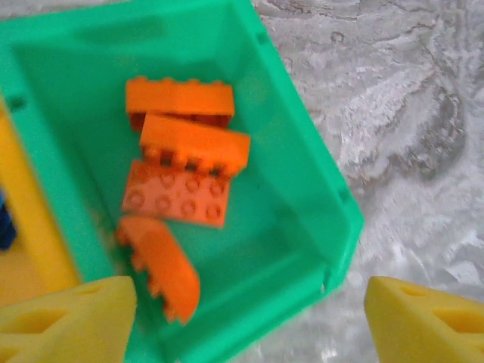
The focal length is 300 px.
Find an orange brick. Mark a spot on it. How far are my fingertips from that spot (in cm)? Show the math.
Where the fingertips would meet: pixel (249, 293), depth ≈ 9.3 cm
Orange brick: pixel (165, 192), depth ≈ 18.4 cm
Ahead = object depth - fingertip depth = 18.4 - 9.3 = 9.1 cm
Right of the fingertips ≈ -5.1 cm
Down from the fingertips ≈ -2.8 cm
Distance = √(ahead² + right² + down²) = √(9.1² + (-5.1)² + (-2.8)²) = 10.8 cm
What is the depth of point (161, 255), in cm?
15.7
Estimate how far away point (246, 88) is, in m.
0.173
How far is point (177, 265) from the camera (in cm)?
15.8
